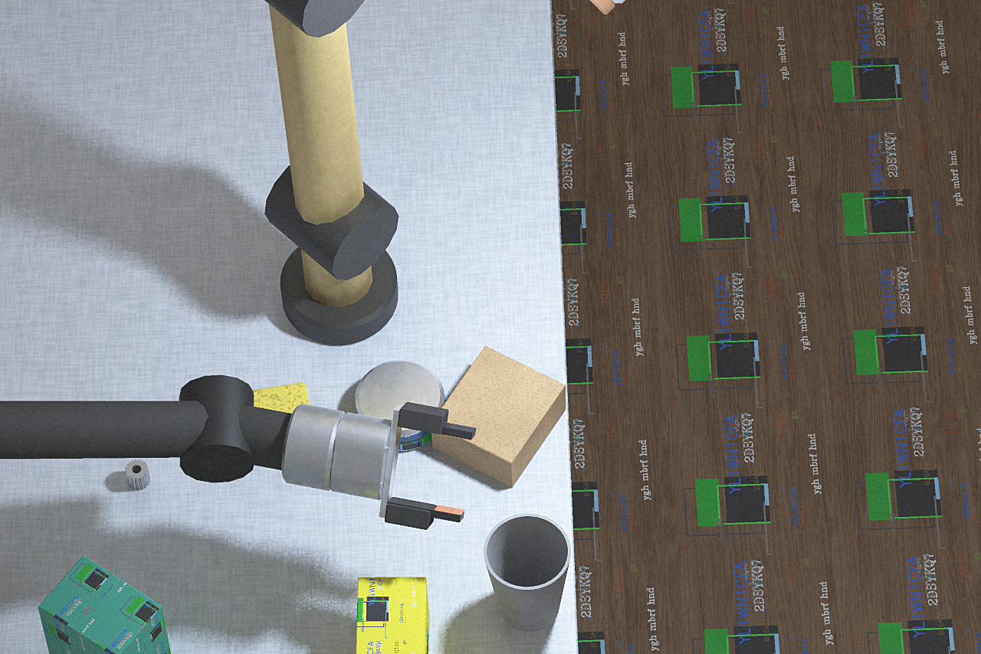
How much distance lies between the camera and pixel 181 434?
3762mm

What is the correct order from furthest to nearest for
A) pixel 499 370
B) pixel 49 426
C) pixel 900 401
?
pixel 900 401, pixel 499 370, pixel 49 426

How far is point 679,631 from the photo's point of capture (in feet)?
15.662

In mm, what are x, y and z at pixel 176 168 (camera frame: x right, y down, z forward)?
(-311, -158, 4164)

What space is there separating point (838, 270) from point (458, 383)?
111.2 centimetres

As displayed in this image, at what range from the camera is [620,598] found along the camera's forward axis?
4.799 m

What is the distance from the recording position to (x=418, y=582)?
3816mm

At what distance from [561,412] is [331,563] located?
0.875 ft

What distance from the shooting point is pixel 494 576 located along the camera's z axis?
3790mm

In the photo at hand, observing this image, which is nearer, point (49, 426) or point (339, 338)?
point (49, 426)

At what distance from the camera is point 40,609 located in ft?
12.186

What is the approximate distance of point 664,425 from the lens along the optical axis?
4921mm

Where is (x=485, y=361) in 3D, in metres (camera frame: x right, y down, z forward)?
(-0.005, 0.032, 3.978)

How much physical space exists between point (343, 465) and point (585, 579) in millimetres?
1089

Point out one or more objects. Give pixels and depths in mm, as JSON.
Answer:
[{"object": "cup", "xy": [527, 569], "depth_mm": 3885}, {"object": "gear", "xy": [137, 475], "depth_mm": 3950}]

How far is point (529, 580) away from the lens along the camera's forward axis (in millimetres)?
3897

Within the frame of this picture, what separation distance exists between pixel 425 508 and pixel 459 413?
0.613 feet

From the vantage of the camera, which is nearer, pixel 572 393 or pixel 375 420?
pixel 375 420
